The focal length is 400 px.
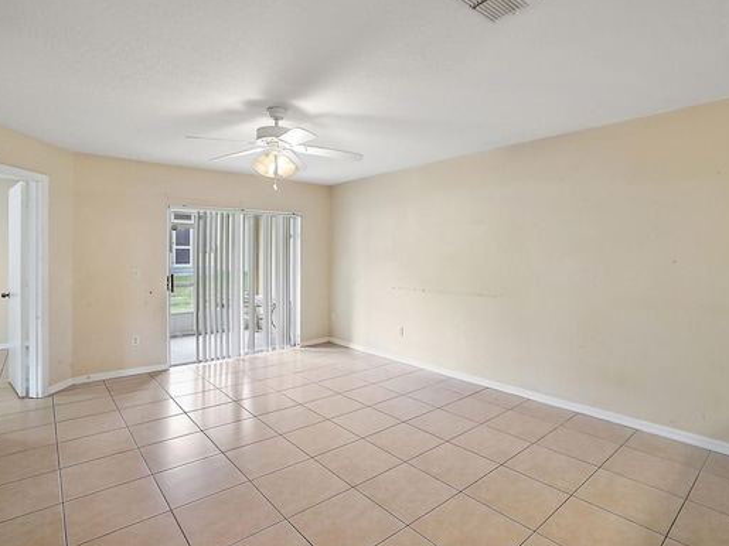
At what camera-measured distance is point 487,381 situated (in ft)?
14.1

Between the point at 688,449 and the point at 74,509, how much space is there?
4046 mm

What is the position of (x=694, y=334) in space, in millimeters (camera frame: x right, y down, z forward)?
(2486, 462, 2923)

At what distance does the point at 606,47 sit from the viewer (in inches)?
82.0

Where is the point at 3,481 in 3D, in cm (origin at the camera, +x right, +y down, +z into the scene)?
(-224, 130, 254)

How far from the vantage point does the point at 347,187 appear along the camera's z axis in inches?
239

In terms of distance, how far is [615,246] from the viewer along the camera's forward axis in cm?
331

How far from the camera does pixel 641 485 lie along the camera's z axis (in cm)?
245

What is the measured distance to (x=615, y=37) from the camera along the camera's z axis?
199cm

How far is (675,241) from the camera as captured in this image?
2985 mm

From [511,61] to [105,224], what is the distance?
4464 millimetres

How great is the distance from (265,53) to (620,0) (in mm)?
1718

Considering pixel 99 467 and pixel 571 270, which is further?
pixel 571 270

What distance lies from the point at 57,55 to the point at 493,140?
3.36 meters

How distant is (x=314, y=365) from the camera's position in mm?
5138

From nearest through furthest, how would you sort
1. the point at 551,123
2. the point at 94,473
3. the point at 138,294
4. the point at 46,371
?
the point at 94,473, the point at 551,123, the point at 46,371, the point at 138,294

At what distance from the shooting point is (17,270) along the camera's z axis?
4054mm

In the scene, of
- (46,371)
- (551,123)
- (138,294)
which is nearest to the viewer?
(551,123)

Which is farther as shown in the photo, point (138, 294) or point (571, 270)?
point (138, 294)

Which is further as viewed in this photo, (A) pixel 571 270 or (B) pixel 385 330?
(B) pixel 385 330

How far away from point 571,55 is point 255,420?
3.47 metres

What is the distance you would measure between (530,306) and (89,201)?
15.8ft

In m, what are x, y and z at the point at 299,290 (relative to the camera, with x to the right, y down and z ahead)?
(-0.99, 0.27, 6.12)
